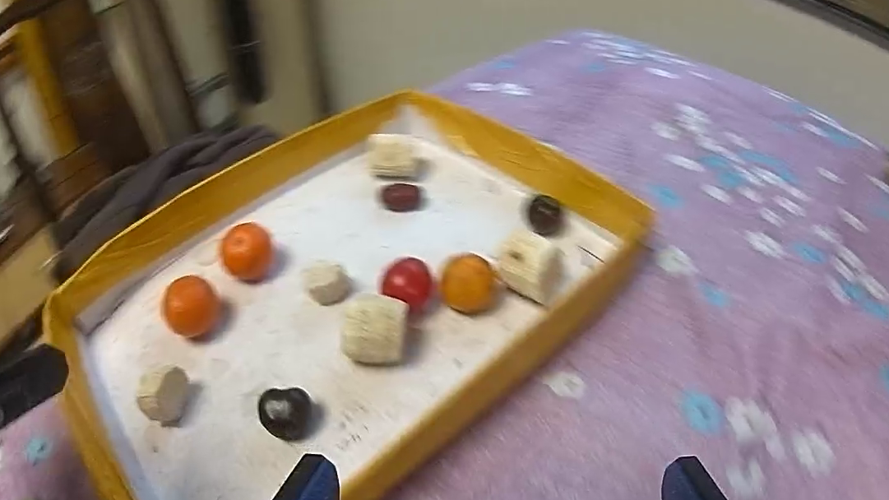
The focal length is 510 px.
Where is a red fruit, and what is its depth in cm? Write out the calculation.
Location: (405, 280)
Edges: (388, 269), (431, 294)
Size in pixels = √((431 - 388)² + (294 - 269)²) = 50 px
Actual size ≈ 2.7 cm
Distance = focal length × actual size / size in pixels = 510 × 2.7 / 50 = 27.5 cm
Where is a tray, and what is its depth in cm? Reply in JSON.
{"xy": [177, 488], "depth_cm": 19.9}
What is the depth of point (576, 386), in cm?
25.0
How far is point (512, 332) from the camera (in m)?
0.270
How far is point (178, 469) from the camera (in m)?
0.205
